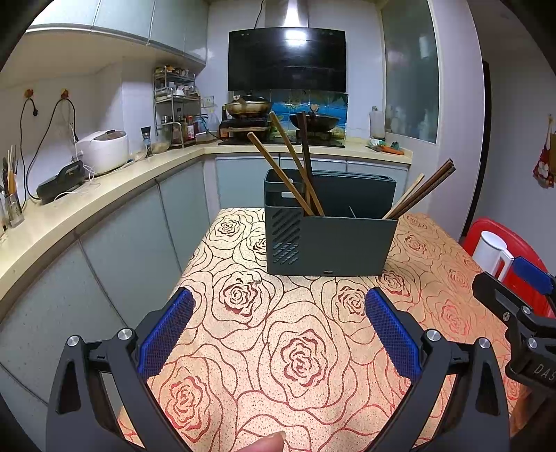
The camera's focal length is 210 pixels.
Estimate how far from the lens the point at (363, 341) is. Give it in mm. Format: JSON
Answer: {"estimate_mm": 238}
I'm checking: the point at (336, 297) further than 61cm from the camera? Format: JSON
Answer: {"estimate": false}
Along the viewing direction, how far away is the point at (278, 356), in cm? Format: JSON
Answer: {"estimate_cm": 22.7}
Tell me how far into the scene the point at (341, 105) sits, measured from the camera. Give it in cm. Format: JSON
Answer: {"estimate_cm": 137.1}
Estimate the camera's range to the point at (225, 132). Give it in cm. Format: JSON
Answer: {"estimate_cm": 147.9}
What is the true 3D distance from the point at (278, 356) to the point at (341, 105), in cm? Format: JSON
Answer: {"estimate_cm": 165.8}
